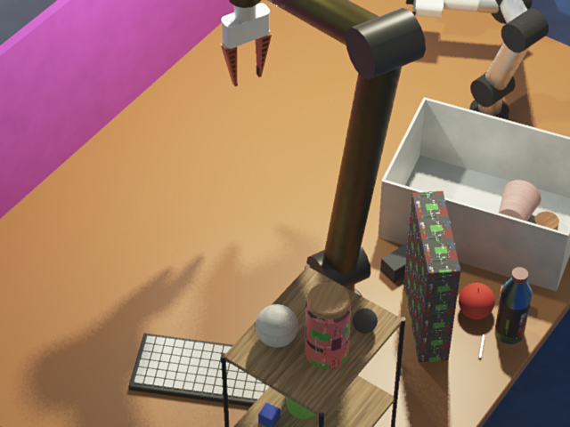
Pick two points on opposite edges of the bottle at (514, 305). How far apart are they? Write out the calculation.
Real size ≈ 5.8 cm
Endpoints: (499, 302), (529, 308)
Size in pixels = √((529 − 499)² + (308 − 302)²) = 31 px
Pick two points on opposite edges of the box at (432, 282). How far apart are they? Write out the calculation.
Real size ≈ 32.9 cm
Endpoints: (432, 191), (432, 360)
Size in pixels = 360 − 191 = 169 px
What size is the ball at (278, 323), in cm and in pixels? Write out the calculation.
Real size ≈ 6.5 cm
Endpoints: (262, 340), (291, 311)
Size in pixels = √((291 − 262)² + (340 − 311)²) = 41 px
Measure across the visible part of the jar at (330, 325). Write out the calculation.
Real size ≈ 6.6 cm
Endpoints: (306, 325), (349, 326)
Size in pixels = √((349 − 306)² + (326 − 325)²) = 43 px
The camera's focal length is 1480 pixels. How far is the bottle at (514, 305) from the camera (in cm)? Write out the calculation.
Distance = focal length × real size / size in pixels = 1480 × 5.8 / 31 = 276.9 cm
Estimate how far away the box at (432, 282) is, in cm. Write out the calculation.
Distance = focal length × real size / size in pixels = 1480 × 32.9 / 169 = 288.1 cm
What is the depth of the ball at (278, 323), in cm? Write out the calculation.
Distance = focal length × real size / size in pixels = 1480 × 6.5 / 41 = 234.6 cm
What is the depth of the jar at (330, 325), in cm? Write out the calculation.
Distance = focal length × real size / size in pixels = 1480 × 6.6 / 43 = 227.2 cm
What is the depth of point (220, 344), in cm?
286.0
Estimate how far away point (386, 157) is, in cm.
321.8
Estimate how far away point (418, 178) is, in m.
3.173
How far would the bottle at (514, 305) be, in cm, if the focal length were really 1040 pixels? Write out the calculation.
Distance = focal length × real size / size in pixels = 1040 × 5.8 / 31 = 194.6 cm
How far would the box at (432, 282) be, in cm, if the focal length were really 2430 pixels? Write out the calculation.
Distance = focal length × real size / size in pixels = 2430 × 32.9 / 169 = 473.1 cm
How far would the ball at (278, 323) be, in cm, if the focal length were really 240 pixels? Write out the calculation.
Distance = focal length × real size / size in pixels = 240 × 6.5 / 41 = 38.0 cm
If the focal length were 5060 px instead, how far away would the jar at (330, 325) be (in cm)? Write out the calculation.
Distance = focal length × real size / size in pixels = 5060 × 6.6 / 43 = 776.7 cm
